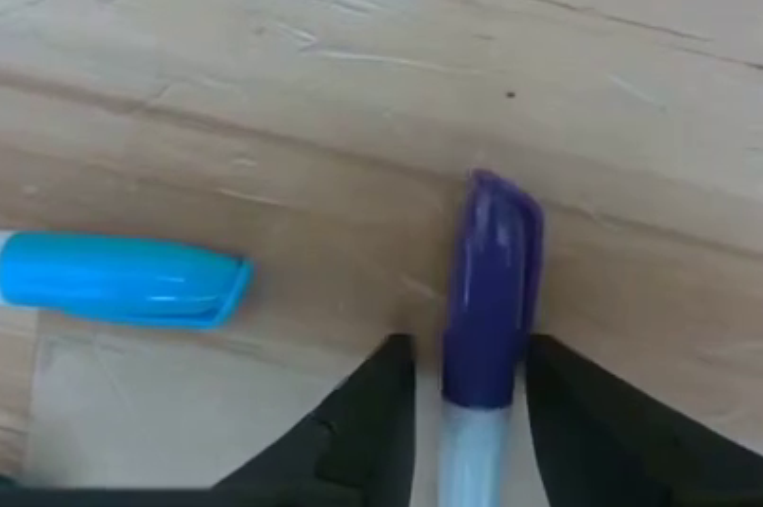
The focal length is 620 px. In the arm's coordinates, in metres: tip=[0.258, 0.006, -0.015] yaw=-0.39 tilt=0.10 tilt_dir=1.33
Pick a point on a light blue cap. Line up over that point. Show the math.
Light blue cap: pixel (114, 271)
Going straight down, the gripper lands at: (469, 354)
Gap right in the picture ≈ -0.057 m
Gap up in the picture ≈ 0.018 m
Picture right, in the arm's axes = (cos(yaw), sin(yaw)) = (cos(-0.39), sin(-0.39)) = (0.925, -0.380)
Picture up, in the arm's axes = (-sin(yaw), cos(yaw)) = (0.380, 0.925)
Move = gap right × picture right + gap up × picture up = -0.057 × (0.925, -0.380) + 0.018 × (0.380, 0.925) = (-0.046, 0.038) m
Target = tip + move = (0.258, 0.006) + (-0.046, 0.038) = (0.212, 0.044) m
Length of the move = √((-0.046)² + 0.038²) = 0.060 m
Already lined up (within 0.02 m)? 0.060 ≥ 0.02, so no
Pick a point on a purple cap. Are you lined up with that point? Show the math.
Purple cap: pixel (489, 275)
Going straight down, the gripper lands at: (469, 354)
Gap right in the picture ≈ 0.002 m
Gap up in the picture ≈ 0.017 m
Picture right, in the arm's axes = (cos(yaw), sin(yaw)) = (cos(-0.39), sin(-0.39)) = (0.925, -0.380)
Picture up, in the arm's axes = (-sin(yaw), cos(yaw)) = (0.380, 0.925)
Move = gap right × picture right + gap up × picture up = 0.002 × (0.925, -0.380) + 0.017 × (0.380, 0.925) = (0.008, 0.015) m
Target = tip + move = (0.258, 0.006) + (0.008, 0.015) = (0.266, 0.021) m
Length of the move = √(0.008² + 0.015²) = 0.017 m
Lined up (within 0.02 m)? 0.017 < 0.02, so yes
